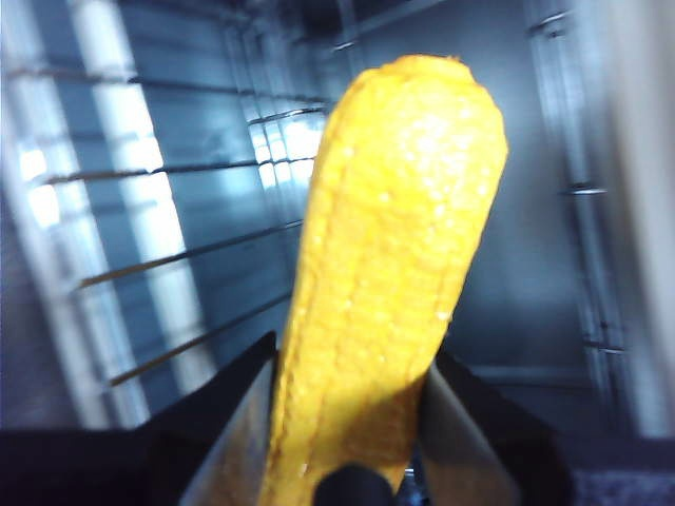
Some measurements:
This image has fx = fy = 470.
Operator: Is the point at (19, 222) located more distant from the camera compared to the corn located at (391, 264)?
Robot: Yep
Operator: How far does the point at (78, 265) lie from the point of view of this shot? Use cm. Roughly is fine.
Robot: 18 cm
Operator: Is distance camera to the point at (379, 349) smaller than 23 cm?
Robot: Yep
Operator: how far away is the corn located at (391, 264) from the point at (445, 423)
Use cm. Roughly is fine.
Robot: 3 cm
